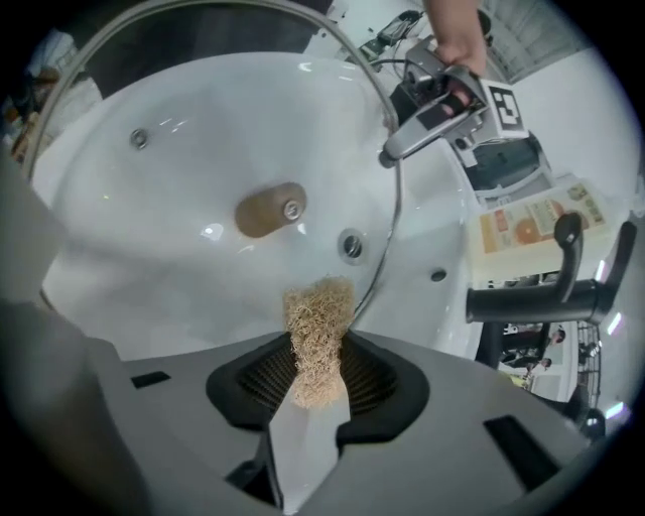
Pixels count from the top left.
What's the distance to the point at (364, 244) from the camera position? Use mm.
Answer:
246 millimetres.
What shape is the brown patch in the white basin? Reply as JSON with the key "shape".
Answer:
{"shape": "oval"}
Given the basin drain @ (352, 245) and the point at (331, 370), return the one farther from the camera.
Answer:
The basin drain @ (352, 245).
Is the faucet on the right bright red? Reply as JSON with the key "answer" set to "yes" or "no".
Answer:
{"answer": "no"}
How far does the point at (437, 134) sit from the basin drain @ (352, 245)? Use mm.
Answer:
177 millimetres.
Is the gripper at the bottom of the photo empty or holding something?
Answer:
holding something
